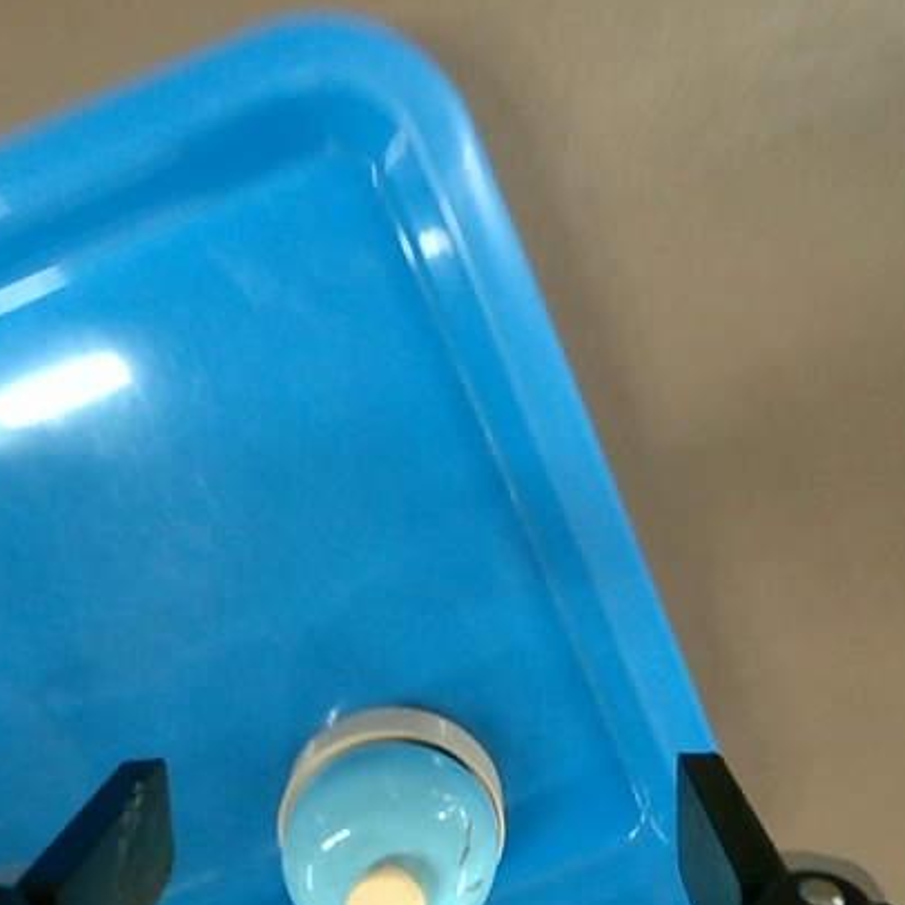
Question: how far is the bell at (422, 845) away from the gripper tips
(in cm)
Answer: roughly 7.4 centimeters

